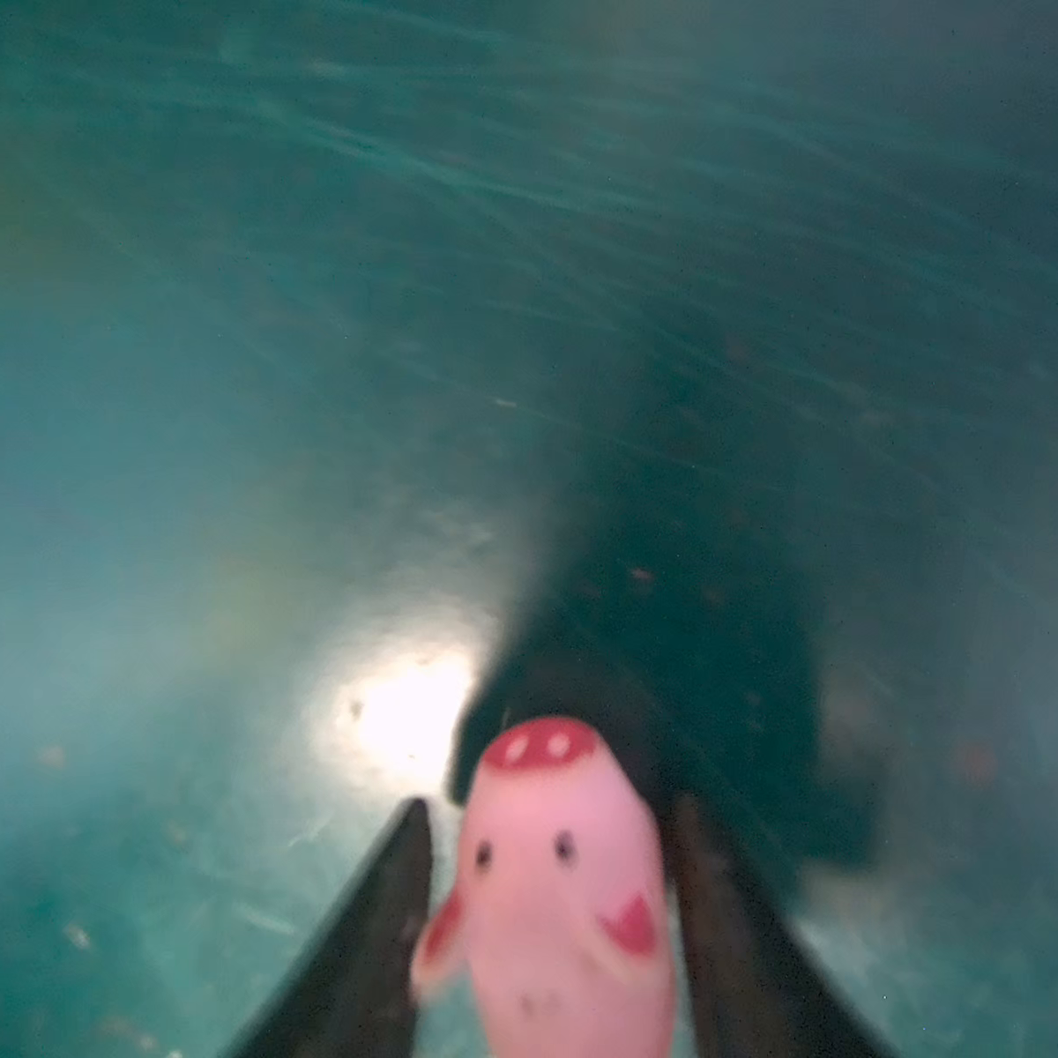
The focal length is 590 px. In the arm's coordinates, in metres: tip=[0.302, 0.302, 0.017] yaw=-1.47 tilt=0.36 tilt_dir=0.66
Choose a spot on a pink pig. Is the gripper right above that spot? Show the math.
Pink pig: at (555, 923)
Where the gripper would land: (539, 827)
Gap right in the picture: about 0.006 m
Gap up in the picture: about 0.002 m
Picture right, in the arm's axes = (cos(yaw), sin(yaw)) = (cos(-1.47), sin(-1.47)) = (0.101, -0.995)
Picture up, in the arm's axes = (-sin(yaw), cos(yaw)) = (0.995, 0.101)
Move = gap right * picture right + gap up * picture up = 0.006 * (0.101, -0.995) + 0.002 * (0.995, 0.101) = (0.003, -0.006) m
Goal = tip + move = (0.302, 0.302) + (0.003, -0.006) = (0.305, 0.296) m
Distance to move = sqrt(0.003^2 + (-0.006)^2) = 0.007 m
Lined up (within 0.02 m)? 0.007 < 0.02, so yes
